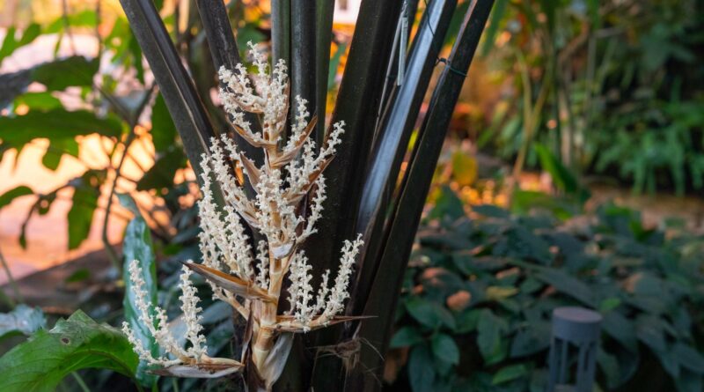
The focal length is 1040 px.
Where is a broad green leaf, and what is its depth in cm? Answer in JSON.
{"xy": [149, 274], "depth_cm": 142.5}
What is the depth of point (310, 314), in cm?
110.1
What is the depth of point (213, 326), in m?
1.799
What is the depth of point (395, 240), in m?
1.215
